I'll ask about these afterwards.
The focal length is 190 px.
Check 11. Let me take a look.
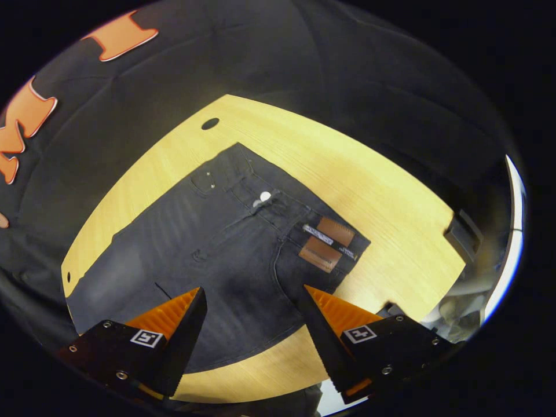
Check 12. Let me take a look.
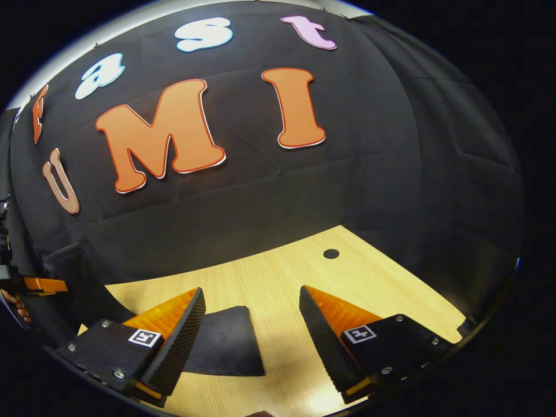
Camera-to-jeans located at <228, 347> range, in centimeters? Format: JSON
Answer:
{"estimate_cm": 28.0}
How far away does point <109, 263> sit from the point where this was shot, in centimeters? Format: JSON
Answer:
{"estimate_cm": 49.8}
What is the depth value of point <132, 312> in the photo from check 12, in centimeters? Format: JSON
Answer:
{"estimate_cm": 36.3}
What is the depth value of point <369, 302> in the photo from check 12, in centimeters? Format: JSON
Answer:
{"estimate_cm": 37.7}
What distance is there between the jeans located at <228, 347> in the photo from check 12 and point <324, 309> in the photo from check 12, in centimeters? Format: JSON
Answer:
{"estimate_cm": 33.6}
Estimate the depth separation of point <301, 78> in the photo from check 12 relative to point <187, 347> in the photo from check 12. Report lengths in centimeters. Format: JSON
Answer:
{"estimate_cm": 38.4}
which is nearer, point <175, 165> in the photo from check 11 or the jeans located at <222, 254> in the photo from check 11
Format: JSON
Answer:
{"estimate": "jeans located at <222, 254> in the photo from check 11"}
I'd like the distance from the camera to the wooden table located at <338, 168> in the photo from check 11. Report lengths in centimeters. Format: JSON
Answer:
{"estimate_cm": 29.3}
